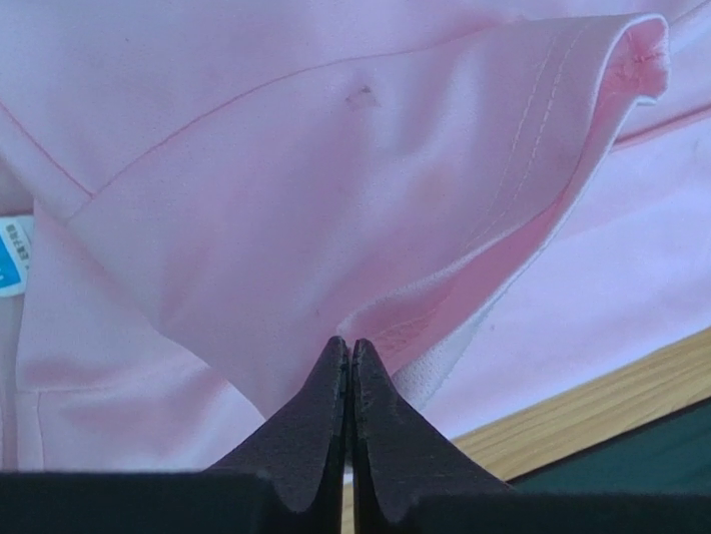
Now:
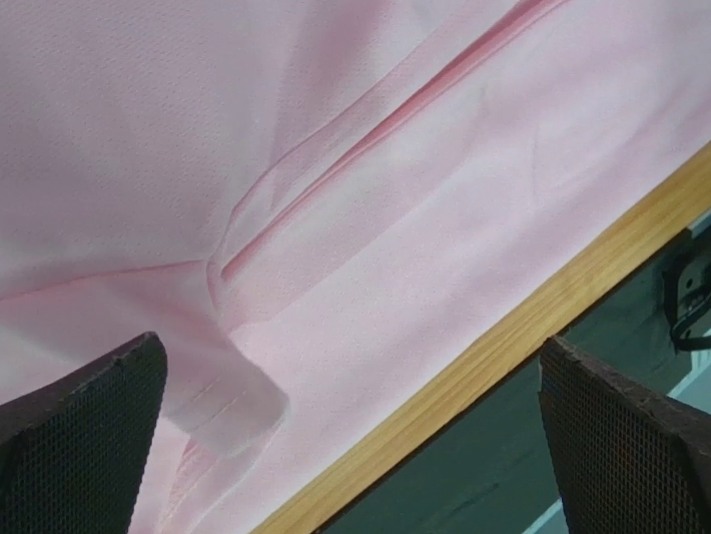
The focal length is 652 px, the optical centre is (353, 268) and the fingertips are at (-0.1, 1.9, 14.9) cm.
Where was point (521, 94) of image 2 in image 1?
out of view
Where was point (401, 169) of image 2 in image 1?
[634, 177]
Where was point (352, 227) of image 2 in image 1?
[594, 207]
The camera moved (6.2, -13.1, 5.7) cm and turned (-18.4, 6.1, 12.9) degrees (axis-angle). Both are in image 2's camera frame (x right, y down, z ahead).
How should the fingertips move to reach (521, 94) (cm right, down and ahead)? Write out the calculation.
Match in image 1: out of view, so can't triangulate
Estimated depth: about 25.4 cm
Right of the camera = (x - centre x) * depth / focal length = (521 - 353) * 25.4 / 652 = 6.5 cm
Down from the camera = (y - centre y) * depth / focal length = (94 - 268) * 25.4 / 652 = -6.8 cm
From the fingertips = (right, down, depth) - fingertips = (6.5, -6.8, 25.4) - (-0.1, 1.9, 14.9) = (6.6, -8.7, 10.5) cm
Between the fingers? no
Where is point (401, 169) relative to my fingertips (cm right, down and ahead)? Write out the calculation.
Match in image 1: (634, 177)
Lens distortion: small
Without the rotation = (634, 177) rotated by (18.4, -6.1, -12.9) degrees = (529, -105)
Parallax in y = -105 - 169 = -274 px
Pixels from centre = -105 - 268 = -373 px
Depth = (focal length * move down - pixels from centre * move ahead) / parallax = (652 * (-13.1) - (-373) * 5.7) / (-274) = (-8541.2 - (-2126.1)) / (-274) = -6415.1 / (-274) = 23.4 cm
Right of the camera = (x - centre x) * depth / focal length = (401 - 353) * 23.4 / 652 = 1.7 cm
Down from the camera = (y - centre y) * depth / focal length = (169 - 268) * 23.4 / 652 = -3.6 cm
From the fingertips = (right, down, depth) - fingertips = (1.7, -3.6, 23.4) - (-0.1, 1.9, 14.9) = (1.8, -5.5, 8.5) cm
Between the fingers? no
